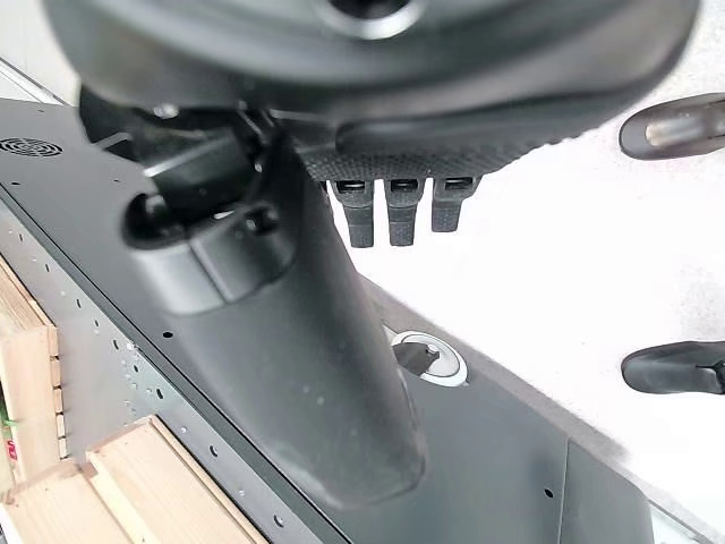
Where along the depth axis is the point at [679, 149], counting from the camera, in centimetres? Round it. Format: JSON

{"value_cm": 39}

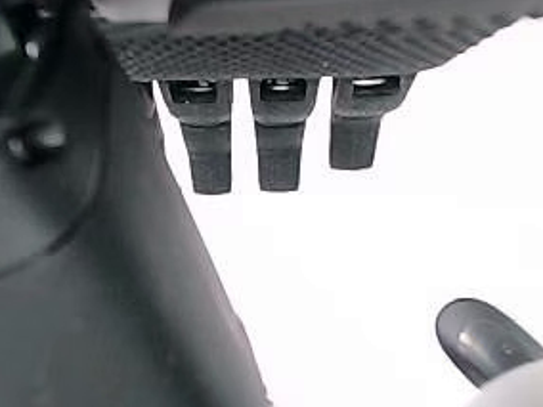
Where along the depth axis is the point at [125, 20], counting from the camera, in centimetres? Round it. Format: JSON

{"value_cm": 7}

